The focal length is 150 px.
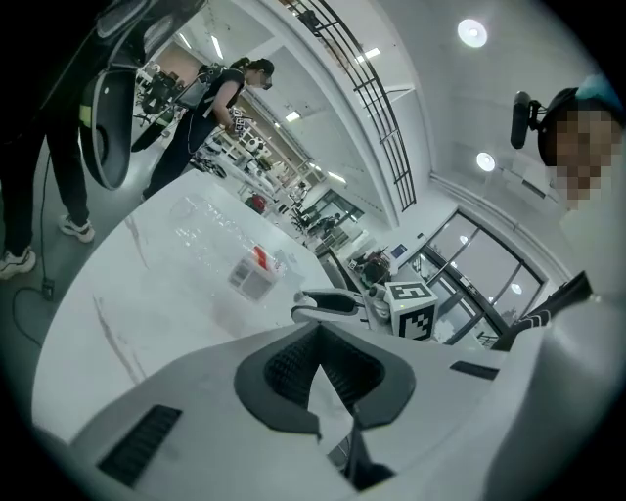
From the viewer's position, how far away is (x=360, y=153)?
102.91 inches

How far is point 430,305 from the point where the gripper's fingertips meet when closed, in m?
0.136

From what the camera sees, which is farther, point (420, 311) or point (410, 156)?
point (410, 156)

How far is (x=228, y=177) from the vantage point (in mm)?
3506

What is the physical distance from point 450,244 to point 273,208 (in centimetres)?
494.1

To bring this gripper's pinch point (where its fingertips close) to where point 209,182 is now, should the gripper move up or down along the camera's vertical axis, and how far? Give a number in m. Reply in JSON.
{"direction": "up", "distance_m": 0.282}

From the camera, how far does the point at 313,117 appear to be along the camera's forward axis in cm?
284.7

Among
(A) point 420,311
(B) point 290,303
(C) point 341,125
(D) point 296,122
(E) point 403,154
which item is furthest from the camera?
(D) point 296,122

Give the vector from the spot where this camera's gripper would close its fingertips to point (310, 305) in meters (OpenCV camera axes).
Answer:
(-0.017, 0.025, 0.094)

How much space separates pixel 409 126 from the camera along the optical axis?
271.7 cm

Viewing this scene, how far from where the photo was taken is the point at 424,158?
351.7cm

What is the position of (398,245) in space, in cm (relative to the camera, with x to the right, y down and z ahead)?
(253.6, -18.9, 424.3)

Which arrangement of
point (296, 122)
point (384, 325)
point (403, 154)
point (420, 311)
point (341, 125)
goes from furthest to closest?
point (296, 122) > point (403, 154) > point (341, 125) > point (384, 325) > point (420, 311)

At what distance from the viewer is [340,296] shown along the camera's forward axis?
0.233 meters

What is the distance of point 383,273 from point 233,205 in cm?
148.4

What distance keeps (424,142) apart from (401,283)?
17.491 feet

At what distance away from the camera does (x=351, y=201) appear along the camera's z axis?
5629mm

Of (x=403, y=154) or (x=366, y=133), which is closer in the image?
(x=366, y=133)

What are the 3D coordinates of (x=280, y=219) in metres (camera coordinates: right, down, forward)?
(-1.206, -1.050, 4.787)

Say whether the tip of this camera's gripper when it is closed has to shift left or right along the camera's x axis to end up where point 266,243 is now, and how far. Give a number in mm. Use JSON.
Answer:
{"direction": "left", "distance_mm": 167}

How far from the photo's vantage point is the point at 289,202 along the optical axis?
4.868 m

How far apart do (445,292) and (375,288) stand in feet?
15.067

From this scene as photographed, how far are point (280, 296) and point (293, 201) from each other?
4978mm

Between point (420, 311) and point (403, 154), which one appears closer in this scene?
point (420, 311)

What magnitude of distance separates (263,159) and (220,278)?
267.9cm

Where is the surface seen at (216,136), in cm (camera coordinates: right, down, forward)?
(-160.5, -184.8, 175.6)

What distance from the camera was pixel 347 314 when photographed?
7.31 inches
